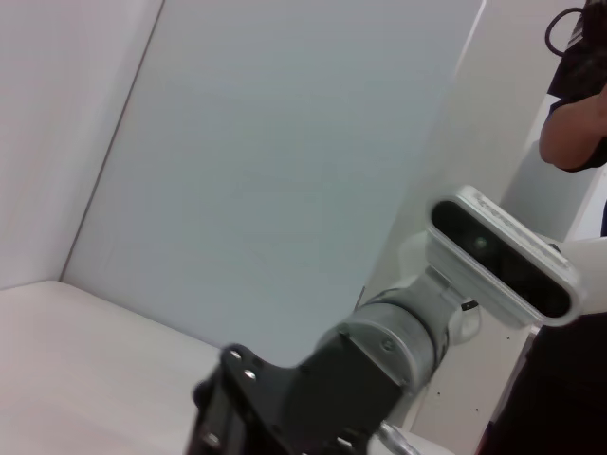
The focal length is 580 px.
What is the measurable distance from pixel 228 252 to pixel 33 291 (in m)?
0.241

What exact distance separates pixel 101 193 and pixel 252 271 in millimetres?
232

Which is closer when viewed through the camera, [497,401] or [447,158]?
[447,158]

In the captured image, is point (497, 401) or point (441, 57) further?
point (497, 401)

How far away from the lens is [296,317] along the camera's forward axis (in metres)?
0.764

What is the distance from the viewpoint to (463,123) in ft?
4.963

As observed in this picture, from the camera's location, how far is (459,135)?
1509mm

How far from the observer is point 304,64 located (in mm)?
748

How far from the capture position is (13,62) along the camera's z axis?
0.528 meters

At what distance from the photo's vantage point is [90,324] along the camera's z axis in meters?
0.687

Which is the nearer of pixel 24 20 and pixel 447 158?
pixel 24 20

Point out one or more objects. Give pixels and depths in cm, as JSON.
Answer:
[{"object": "pale wall", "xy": [285, 142], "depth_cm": 75.3}]

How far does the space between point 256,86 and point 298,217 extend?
18.0 cm

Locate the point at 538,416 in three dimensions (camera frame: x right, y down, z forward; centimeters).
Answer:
(44.2, 34.3, 107.1)

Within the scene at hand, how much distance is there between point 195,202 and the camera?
0.771 meters

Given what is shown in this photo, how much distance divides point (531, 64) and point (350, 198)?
38.57 inches

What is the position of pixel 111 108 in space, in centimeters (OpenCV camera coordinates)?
(-23.8, -15.6, 74.6)

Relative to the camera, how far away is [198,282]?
2.549 feet
